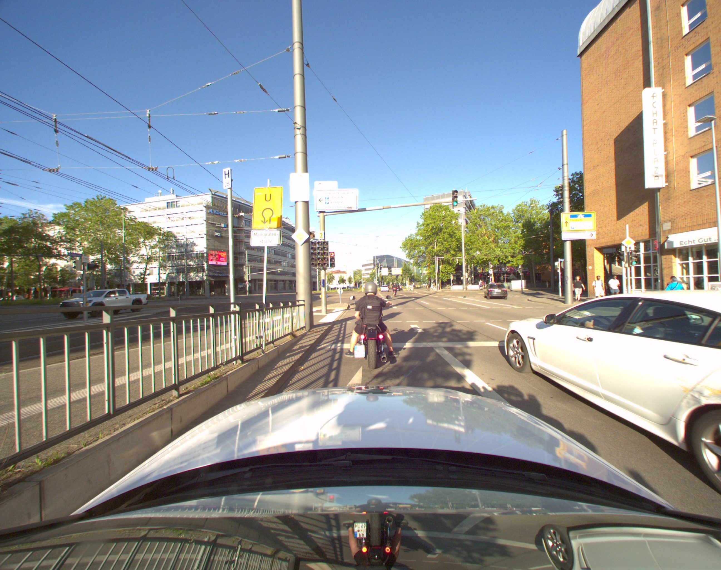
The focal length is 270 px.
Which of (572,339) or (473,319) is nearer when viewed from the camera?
(572,339)

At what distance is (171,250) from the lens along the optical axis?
220 feet

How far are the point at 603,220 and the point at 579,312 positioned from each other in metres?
22.8

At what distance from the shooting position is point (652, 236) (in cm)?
1666

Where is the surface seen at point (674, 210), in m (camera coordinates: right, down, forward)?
(17.53, -4.07, 15.29)

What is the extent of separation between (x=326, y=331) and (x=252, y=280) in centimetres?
7601

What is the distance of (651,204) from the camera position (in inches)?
656

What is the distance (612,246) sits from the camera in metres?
20.5

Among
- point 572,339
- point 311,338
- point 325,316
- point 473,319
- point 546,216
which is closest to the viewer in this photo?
point 572,339

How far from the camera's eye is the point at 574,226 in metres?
17.9

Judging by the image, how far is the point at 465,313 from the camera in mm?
14085

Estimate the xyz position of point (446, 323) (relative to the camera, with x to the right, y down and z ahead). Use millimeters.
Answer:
(3106, 1518, 10307)

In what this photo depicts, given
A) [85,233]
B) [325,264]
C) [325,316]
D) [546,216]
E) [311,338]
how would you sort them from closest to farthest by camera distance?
[311,338], [325,316], [325,264], [85,233], [546,216]

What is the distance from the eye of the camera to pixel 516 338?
4.66 meters

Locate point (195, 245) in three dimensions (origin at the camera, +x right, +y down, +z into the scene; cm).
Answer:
(-4127, -905, 6537)

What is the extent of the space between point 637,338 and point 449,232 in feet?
196

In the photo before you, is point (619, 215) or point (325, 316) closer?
point (325, 316)

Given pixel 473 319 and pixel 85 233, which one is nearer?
pixel 473 319

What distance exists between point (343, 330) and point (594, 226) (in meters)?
18.9

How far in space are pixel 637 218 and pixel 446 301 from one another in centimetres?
1326

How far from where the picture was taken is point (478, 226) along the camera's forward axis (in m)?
68.2

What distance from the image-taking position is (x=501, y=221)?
6473 cm

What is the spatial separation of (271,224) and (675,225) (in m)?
21.9
